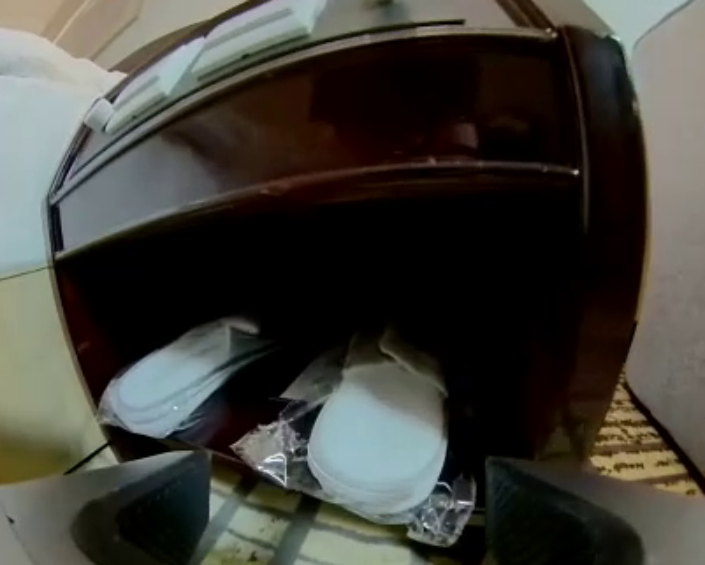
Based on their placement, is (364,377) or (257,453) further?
(364,377)

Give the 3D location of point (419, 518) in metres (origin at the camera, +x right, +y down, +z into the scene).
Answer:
(0.038, 0.126, 0.108)

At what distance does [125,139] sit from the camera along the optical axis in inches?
6.14

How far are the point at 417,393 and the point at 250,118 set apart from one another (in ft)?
0.68

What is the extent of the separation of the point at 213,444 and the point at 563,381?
0.25m

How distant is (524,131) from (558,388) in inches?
4.35

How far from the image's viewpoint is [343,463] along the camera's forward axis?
0.406ft

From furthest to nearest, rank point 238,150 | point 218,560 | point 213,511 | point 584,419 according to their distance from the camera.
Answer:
point 213,511 → point 218,560 → point 238,150 → point 584,419

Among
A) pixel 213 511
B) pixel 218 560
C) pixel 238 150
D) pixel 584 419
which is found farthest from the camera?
pixel 213 511

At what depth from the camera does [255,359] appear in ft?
1.00

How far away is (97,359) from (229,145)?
0.32 m

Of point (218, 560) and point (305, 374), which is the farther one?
point (305, 374)

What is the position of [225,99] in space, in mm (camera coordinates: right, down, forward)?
(-68, -104, 129)

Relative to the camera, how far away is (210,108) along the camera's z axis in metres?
0.13

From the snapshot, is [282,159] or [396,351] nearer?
[282,159]

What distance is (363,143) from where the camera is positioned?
0.375 feet

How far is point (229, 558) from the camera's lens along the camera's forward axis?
6.16 inches

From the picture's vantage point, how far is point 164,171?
14.7 centimetres

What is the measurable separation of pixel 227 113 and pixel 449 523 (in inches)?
9.97

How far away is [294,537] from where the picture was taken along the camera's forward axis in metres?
0.19

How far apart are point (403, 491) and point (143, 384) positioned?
0.819ft

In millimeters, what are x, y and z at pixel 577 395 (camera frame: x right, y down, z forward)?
(103, 46, 92)

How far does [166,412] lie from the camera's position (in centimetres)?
19.3
